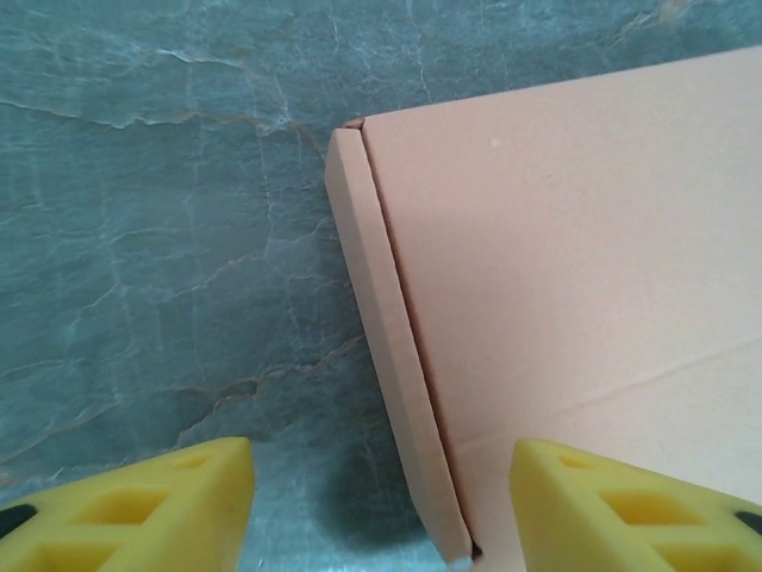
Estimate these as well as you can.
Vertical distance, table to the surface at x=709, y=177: 3.8 cm.
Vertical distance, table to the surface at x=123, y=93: 0.0 cm.
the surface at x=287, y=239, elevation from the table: 0.0 cm.
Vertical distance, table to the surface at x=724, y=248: 3.9 cm.
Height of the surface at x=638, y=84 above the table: 3.7 cm.
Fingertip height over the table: 4.8 cm.
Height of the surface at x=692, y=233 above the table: 3.9 cm.
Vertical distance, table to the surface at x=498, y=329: 5.0 cm.
